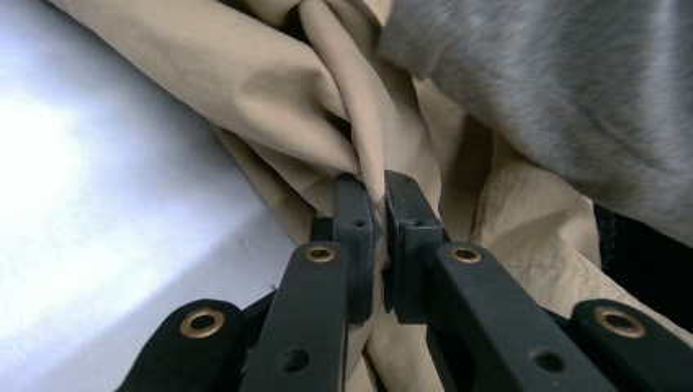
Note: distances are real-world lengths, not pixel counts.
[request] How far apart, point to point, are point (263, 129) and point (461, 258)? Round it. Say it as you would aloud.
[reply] Six centimetres.
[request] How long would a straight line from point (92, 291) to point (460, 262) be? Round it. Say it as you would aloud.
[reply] Twelve centimetres.
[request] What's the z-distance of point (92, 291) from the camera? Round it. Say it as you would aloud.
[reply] Twelve centimetres.
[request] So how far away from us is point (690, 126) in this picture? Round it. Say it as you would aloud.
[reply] Twelve centimetres.
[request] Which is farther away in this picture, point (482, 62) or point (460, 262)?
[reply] Point (482, 62).
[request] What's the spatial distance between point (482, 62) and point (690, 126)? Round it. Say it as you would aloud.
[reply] Eight centimetres.
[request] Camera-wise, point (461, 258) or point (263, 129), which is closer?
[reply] Point (461, 258).
